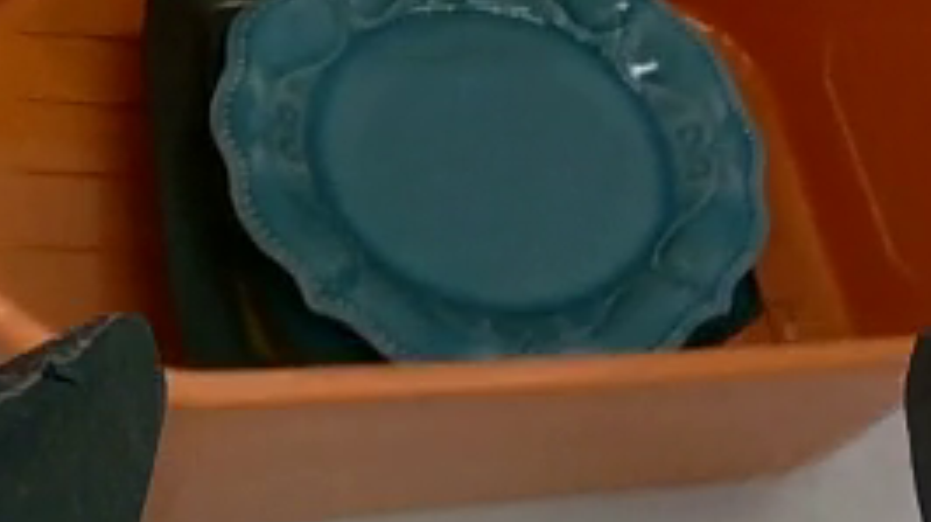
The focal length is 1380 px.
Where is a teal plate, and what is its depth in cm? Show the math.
Location: (481, 141)
Opposite edges: (223, 152), (755, 129)
Apparent span = √((755 − 223)² + (152 − 129)²) = 532 px
Real span ≈ 20.0 cm
Distance = focal length × real span ÷ apparent span = 1380 × 20.0 ÷ 532 = 51.9 cm
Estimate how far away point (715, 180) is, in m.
0.520
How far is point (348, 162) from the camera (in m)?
0.487
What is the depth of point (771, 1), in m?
0.626
